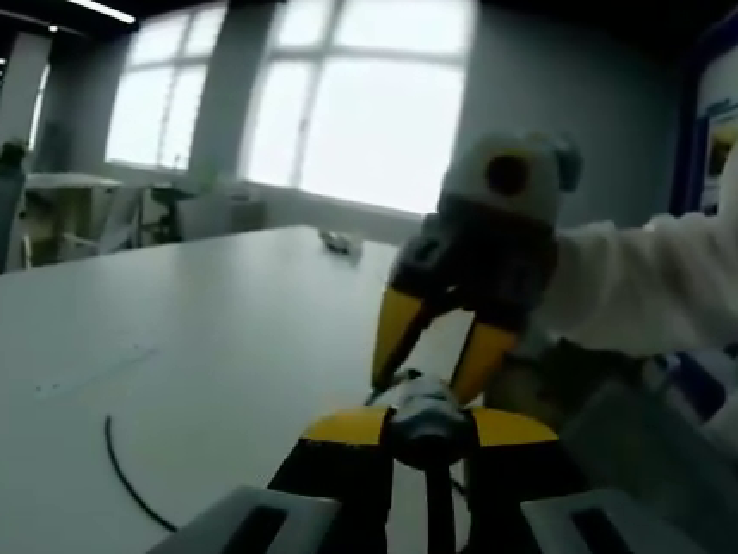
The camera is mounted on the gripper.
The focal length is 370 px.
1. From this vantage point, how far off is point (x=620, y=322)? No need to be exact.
around 1 foot
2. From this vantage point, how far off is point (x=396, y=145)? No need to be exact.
around 8 feet
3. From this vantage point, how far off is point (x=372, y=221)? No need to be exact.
around 8 feet
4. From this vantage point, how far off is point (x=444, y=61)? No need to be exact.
around 7 feet
